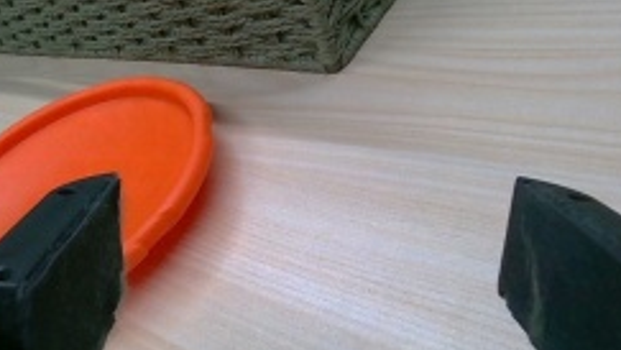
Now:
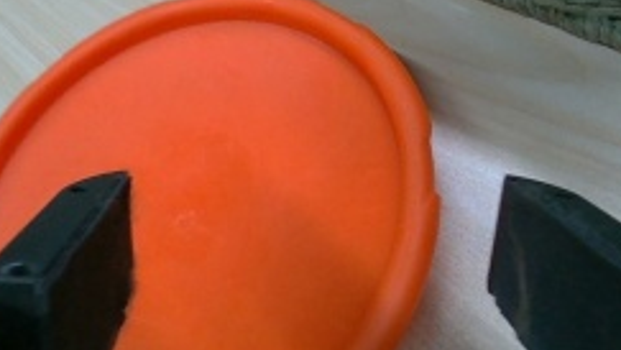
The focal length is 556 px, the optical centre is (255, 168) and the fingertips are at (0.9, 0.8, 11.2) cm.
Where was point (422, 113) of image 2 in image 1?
[209, 117]
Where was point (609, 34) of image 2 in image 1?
[305, 64]
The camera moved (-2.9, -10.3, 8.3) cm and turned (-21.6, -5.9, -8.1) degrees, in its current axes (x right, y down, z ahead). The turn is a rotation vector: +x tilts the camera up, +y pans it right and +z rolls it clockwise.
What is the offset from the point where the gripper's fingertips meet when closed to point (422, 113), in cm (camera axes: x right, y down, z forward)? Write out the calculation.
Match in image 1: (209, 117)
Lens distortion: small
With the camera's turn undone = (209, 117) rotated by (21.6, 5.9, 8.1) degrees = (290, -115)
Shift in y = -115 − 113 = -228 px
Pixels from centre = -115 − 168 = -283 px
Depth = (focal length × move down − pixels from centre × move ahead) / shift = (556 × (-10.3) − (-283) × 8.3) / (-228) = (-5726.8 − (-2348.9)) / (-228) = -3377.9 / (-228) = 14.8 cm
Right of the camera = (x − centre x) × depth / focal length = (422 − 255) × 14.8 / 556 = 4.4 cm
Down from the camera = (y − centre y) × depth / focal length = (113 − 168) × 14.8 / 556 = -1.5 cm
Offset = (right, down, depth) − fingertips = (4.4, -1.5, 14.8) − (0.9, 0.8, 11.2) = (3.5, -2.3, 3.6) cm
Would closing now pinch that exact spot? no
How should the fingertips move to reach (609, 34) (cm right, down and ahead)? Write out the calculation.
Match in image 1: (305, 64)
Lens distortion: small
With the camera's turn undone = (305, 64) rotated by (21.6, 5.9, 8.1) degrees = (410, -171)
Shift in y = -171 − 34 = -205 px
Pixels from centre = -171 − 168 = -339 px
Depth = (focal length × move down − pixels from centre × move ahead) / shift = (556 × (-10.3) − (-339) × 8.3) / (-205) = (-5726.8 − (-2813.7)) / (-205) = -2913.1 / (-205) = 14.2 cm
Right of the camera = (x − centre x) × depth / focal length = (609 − 255) × 14.2 / 556 = 9.0 cm
Down from the camera = (y − centre y) × depth / focal length = (34 − 168) × 14.2 / 556 = -3.4 cm
Offset = (right, down, depth) − fingertips = (9.0, -3.4, 14.2) − (0.9, 0.8, 11.2) = (8.1, -4.2, 3.0) cm
Would closing now pinch that exact spot? no
